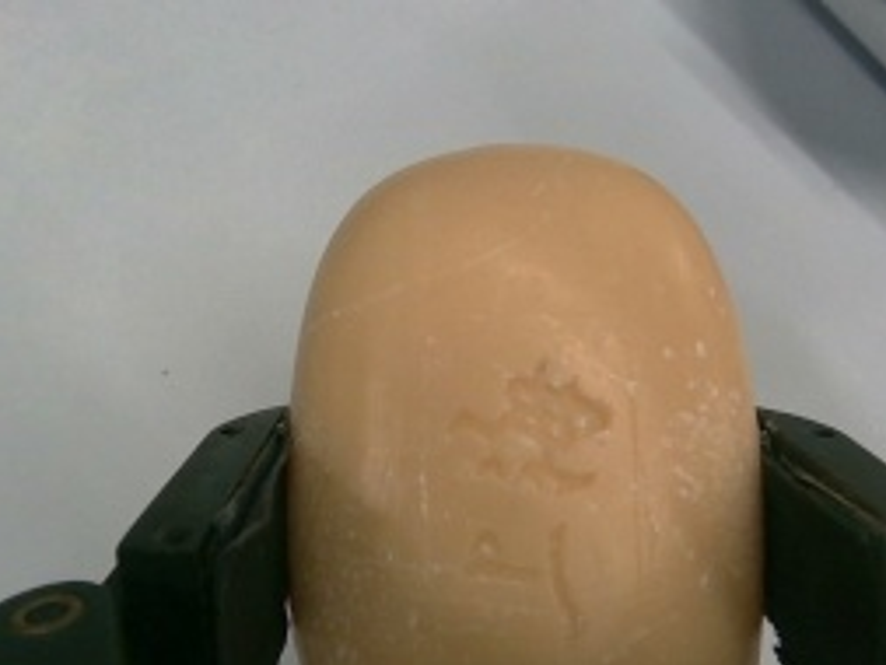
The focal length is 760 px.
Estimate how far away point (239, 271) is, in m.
0.20
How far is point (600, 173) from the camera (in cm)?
8.3
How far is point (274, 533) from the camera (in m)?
0.08
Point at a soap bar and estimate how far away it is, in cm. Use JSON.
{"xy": [523, 435], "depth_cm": 7.2}
